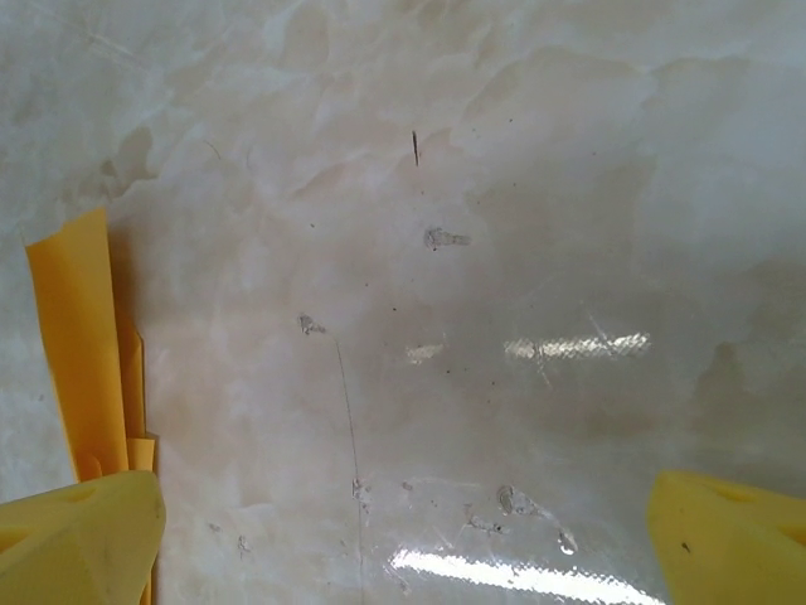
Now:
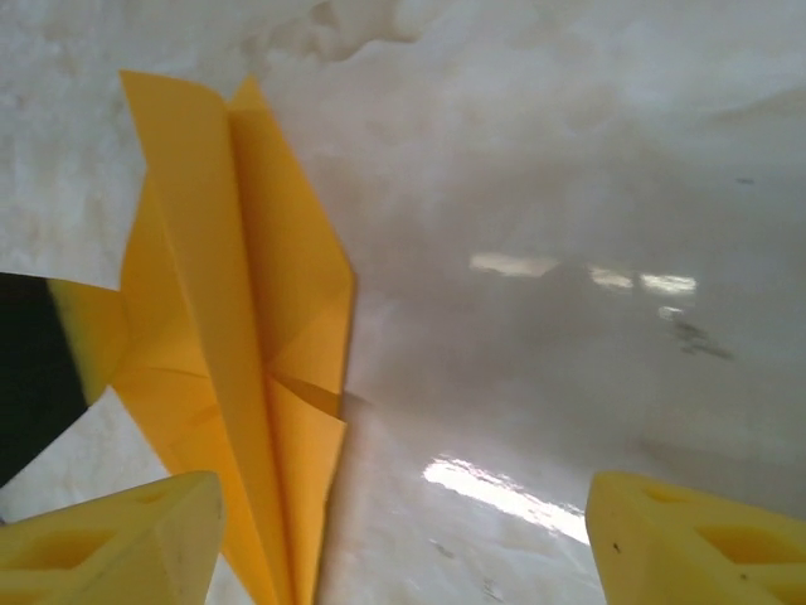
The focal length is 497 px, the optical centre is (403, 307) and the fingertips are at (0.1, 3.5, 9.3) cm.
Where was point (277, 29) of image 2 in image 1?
[82, 182]
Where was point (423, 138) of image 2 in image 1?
[167, 236]
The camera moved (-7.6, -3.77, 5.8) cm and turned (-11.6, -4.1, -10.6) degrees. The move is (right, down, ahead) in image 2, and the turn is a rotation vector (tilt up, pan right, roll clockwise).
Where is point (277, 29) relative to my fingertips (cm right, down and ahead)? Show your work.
In image 1: (82, 182)
Lens distortion: small
Without the rotation = (82, 182) rotated by (11.6, 4.1, 10.6) degrees = (144, 18)
Parallax in x = 144 − 277 = -133 px
Pixels from centre = 144 − 403 = -259 px
Depth = (focal length × move right − pixels from centre × move ahead) / parallax = (497 × (-7.6) − (-259) × 5.8) / (-133) = (-3777.2 − (-1502.2)) / (-133) = -2275 / (-133) = 17.1 cm
Right of the camera = (x − centre x) × depth / focal length = (277 − 403) × 17.1 / 497 = -4.3 cm
Down from the camera = (y − centre y) × depth / focal length = (29 − 307) × 17.1 / 497 = -9.6 cm
Offset = (right, down, depth) − fingertips = (-4.3, -9.6, 17.1) − (0.1, 3.5, 9.3) = (-4.4, -13.1, 7.8) cm
Is that point where the fingertips would close? no
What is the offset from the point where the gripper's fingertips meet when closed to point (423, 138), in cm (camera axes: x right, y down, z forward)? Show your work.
In image 1: (167, 236)
Lens distortion: small
Without the rotation = (167, 236) rotated by (11.6, 4.1, 10.6) degrees = (223, 92)
Parallax in x = 223 − 423 = -200 px
Pixels from centre = 223 − 403 = -180 px
Depth = (focal length × move right − pixels from centre × move ahead) / parallax = (497 × (-7.6) − (-180) × 5.8) / (-200) = (-3777.2 − (-1044)) / (-200) = -2733.2 / (-200) = 13.7 cm
Right of the camera = (x − centre x) × depth / focal length = (423 − 403) × 13.7 / 497 = 0.6 cm
Down from the camera = (y − centre y) × depth / focal length = (138 − 307) × 13.7 / 497 = -4.7 cm
Offset = (right, down, depth) − fingertips = (0.6, -4.7, 13.7) − (0.1, 3.5, 9.3) = (0.5, -8.2, 4.4) cm
Is that point where the fingertips would close? no
